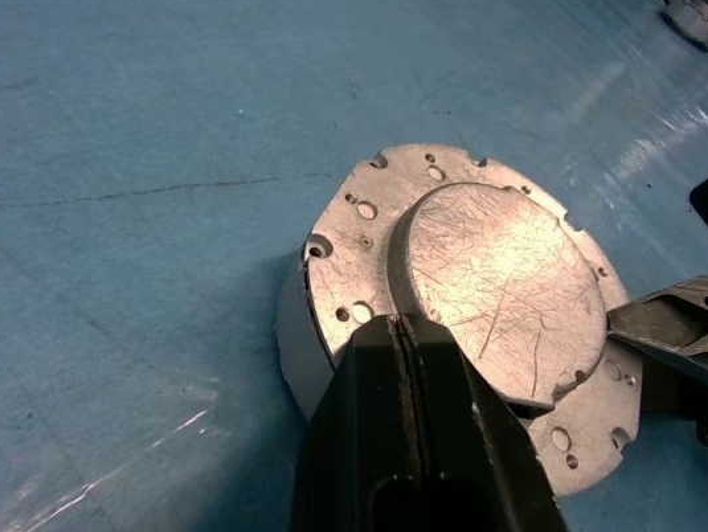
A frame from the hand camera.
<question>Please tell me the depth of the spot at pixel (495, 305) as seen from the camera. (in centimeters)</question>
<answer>Roughly 11.3 centimeters</answer>
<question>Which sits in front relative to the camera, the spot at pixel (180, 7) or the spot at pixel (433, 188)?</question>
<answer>The spot at pixel (433, 188)</answer>
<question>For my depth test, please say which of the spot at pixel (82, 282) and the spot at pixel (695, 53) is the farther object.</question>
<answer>The spot at pixel (695, 53)</answer>
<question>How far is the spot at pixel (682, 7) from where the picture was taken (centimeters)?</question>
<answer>Roughly 60.2 centimeters</answer>
